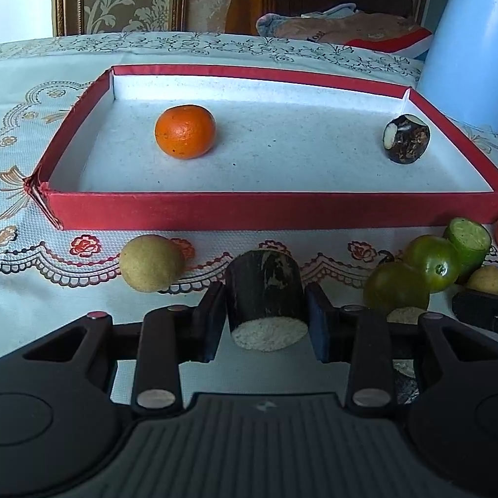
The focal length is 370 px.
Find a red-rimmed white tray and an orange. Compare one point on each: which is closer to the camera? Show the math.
Red-rimmed white tray: pixel (297, 156), depth ≈ 28.5 cm
Orange: pixel (185, 131), depth ≈ 24.2 cm
Comparison: 24.2 < 28.5
Closer to the camera: orange
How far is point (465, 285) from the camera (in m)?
0.185
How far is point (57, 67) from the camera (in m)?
0.404
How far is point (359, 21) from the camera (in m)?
1.365
